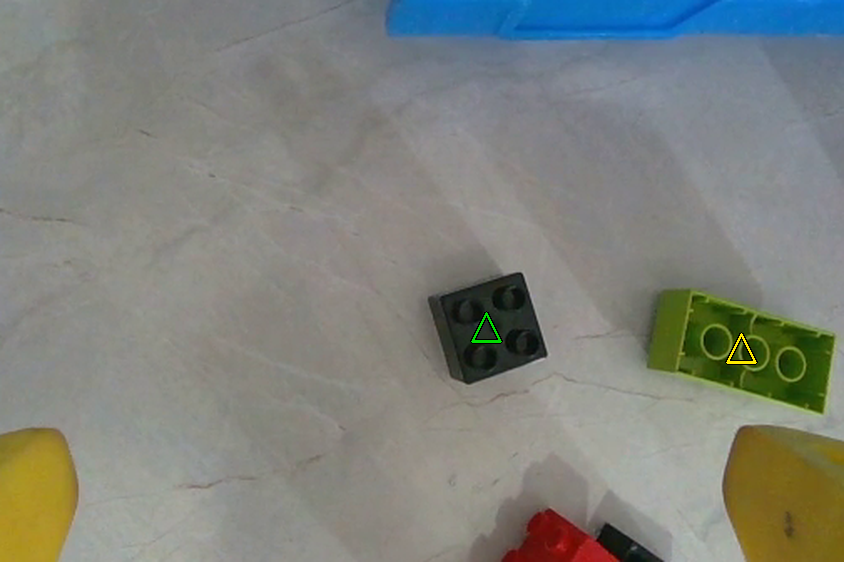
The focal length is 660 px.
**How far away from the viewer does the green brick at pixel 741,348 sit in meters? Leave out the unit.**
0.241

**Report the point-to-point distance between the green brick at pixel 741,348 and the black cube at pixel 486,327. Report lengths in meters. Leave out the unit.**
0.098

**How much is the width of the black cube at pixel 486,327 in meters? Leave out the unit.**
0.034

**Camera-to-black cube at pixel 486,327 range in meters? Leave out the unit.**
0.227

